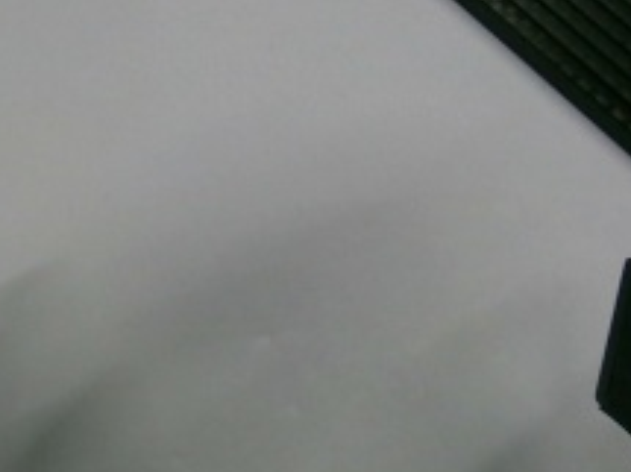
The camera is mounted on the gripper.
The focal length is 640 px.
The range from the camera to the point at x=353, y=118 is 14.2 cm.
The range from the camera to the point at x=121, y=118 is 13.5 cm.
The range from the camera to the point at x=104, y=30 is 14.5 cm.
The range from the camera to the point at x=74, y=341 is 11.1 cm.
